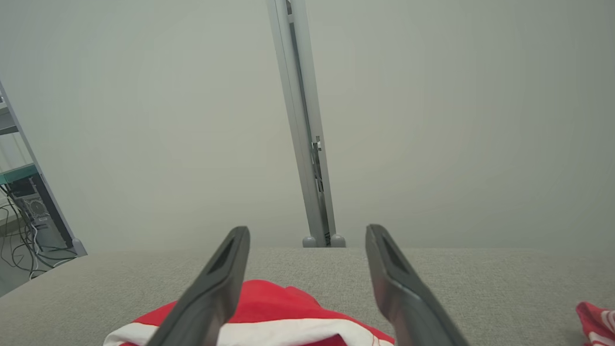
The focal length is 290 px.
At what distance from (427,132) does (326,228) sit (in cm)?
34.4

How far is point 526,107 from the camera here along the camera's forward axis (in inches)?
21.50

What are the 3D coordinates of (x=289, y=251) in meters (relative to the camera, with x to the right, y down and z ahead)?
(-0.030, 0.127, 0.460)

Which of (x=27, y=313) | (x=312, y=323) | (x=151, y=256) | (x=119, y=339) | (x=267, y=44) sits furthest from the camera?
(x=267, y=44)

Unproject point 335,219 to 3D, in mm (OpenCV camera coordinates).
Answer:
(71, 121, 740)

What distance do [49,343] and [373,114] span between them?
2.106ft

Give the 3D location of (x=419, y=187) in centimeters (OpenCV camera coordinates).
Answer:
(25.0, 3.2, 65.0)

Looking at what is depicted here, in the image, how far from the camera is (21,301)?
43.4cm

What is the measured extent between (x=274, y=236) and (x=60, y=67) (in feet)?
2.56

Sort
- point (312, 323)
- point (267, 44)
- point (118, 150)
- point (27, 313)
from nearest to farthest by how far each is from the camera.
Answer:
point (312, 323), point (27, 313), point (267, 44), point (118, 150)

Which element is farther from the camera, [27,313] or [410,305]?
[27,313]

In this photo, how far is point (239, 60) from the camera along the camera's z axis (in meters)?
0.67

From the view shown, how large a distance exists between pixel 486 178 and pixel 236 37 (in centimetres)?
62.2

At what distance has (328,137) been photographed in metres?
0.68

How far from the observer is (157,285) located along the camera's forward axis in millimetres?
408

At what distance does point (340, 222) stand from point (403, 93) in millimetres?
340

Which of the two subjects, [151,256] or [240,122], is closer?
[151,256]

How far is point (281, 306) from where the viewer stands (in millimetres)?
233

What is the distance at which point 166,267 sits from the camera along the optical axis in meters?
0.47

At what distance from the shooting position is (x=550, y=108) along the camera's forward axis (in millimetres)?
535

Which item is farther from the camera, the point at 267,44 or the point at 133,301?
the point at 267,44

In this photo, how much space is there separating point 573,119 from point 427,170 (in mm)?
270

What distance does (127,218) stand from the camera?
0.92 meters
